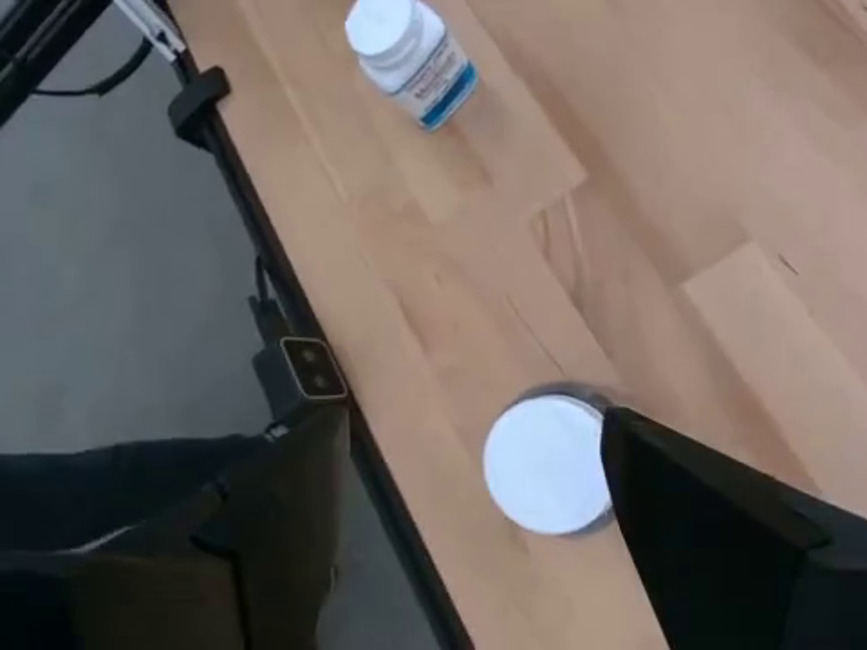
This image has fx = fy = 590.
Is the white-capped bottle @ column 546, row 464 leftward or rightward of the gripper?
right
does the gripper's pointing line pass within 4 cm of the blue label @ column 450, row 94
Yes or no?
no
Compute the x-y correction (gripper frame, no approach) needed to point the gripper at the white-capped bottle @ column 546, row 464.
right 3.3 cm / down 6.5 cm
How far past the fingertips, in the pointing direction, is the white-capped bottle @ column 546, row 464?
8.6 cm
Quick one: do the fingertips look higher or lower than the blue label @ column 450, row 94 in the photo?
lower
